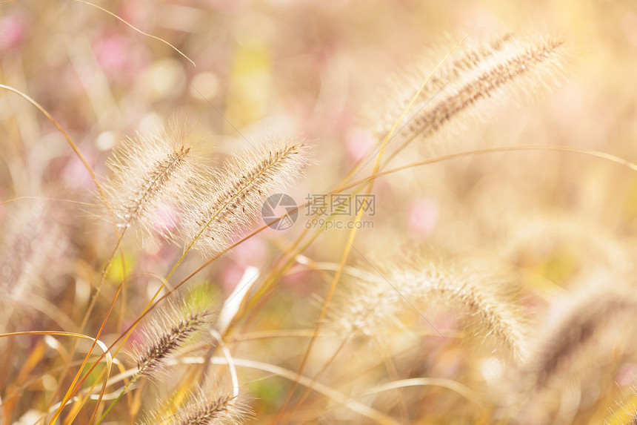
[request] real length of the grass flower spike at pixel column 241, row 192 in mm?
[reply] 90
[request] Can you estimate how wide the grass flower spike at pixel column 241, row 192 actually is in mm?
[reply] 32
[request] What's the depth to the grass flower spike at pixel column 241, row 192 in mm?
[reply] 334
